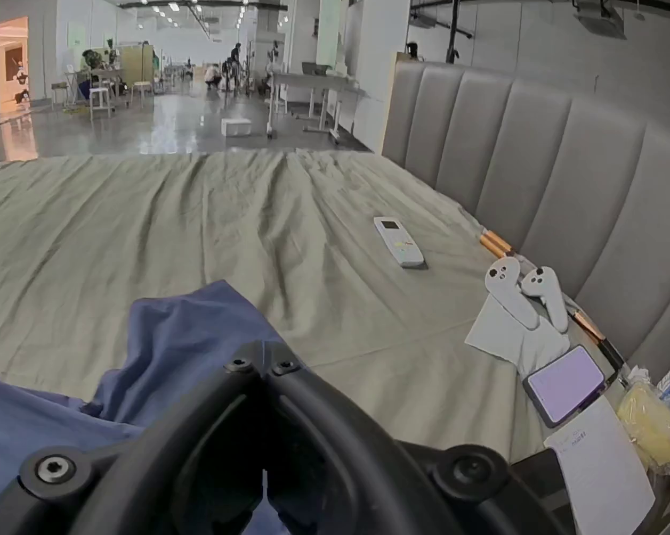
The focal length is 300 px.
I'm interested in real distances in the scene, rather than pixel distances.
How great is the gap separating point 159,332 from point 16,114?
7.235 metres

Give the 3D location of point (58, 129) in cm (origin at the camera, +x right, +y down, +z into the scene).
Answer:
(-368.6, -177.0, 256.9)

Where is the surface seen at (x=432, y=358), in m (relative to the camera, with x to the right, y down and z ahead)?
(0.117, 0.108, 0.345)

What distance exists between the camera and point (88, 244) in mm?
359

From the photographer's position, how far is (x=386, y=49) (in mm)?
2315

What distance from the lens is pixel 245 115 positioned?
12.742 feet

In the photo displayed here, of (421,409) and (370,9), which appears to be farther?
(370,9)

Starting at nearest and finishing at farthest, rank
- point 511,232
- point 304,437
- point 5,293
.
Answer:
point 304,437 → point 5,293 → point 511,232

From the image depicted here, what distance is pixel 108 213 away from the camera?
437mm

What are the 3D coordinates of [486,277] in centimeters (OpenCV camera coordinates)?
(26.3, 2.4, 49.4)

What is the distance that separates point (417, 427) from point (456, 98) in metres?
0.727

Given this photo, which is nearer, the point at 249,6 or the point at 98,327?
the point at 98,327

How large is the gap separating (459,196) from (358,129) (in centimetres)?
275.2

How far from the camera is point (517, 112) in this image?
519 millimetres

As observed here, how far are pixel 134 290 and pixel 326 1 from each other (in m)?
4.589

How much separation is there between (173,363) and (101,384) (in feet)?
0.251

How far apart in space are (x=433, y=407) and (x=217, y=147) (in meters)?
2.828

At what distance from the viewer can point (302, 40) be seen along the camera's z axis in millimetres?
4419

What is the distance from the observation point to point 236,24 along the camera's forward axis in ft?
16.159

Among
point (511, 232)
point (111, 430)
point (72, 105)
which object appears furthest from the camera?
point (72, 105)

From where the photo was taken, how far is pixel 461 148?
68.7cm

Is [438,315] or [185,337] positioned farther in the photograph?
[438,315]

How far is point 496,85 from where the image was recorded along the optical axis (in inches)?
21.66
